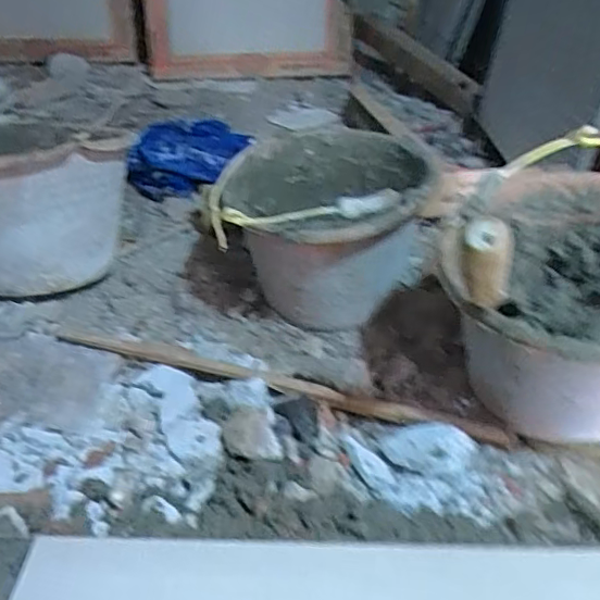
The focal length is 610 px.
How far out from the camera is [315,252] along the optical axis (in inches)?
27.47

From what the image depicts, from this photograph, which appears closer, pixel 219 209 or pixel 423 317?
pixel 219 209

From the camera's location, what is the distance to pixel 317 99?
5.665 feet

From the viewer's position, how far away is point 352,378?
0.69 m

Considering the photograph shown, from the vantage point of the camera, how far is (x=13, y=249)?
778 millimetres

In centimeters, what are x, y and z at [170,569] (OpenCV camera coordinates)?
(-10.2, 21.2, 47.8)

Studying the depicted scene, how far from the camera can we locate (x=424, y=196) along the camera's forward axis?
0.71 meters

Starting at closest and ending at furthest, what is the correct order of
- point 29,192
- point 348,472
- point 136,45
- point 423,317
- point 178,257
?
1. point 348,472
2. point 29,192
3. point 423,317
4. point 178,257
5. point 136,45

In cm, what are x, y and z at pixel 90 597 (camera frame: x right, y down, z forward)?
(-16.5, 23.4, 47.8)

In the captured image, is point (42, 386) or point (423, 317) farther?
point (423, 317)

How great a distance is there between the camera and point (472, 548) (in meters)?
0.48

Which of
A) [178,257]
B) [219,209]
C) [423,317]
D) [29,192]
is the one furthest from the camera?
[178,257]

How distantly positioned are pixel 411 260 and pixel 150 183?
0.53 m

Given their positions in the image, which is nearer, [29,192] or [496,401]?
[496,401]

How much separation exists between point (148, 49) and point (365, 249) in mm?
1668

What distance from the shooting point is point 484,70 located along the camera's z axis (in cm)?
142.3

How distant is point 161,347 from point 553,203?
1.635 ft

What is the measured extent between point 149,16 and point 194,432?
172.2 centimetres

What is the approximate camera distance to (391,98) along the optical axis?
5.589ft

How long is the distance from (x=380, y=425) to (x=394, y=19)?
4.351ft

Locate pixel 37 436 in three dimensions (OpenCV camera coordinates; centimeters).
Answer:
(-28.1, 14.6, 65.0)

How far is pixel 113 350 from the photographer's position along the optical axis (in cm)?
75.3

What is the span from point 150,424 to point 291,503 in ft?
0.66
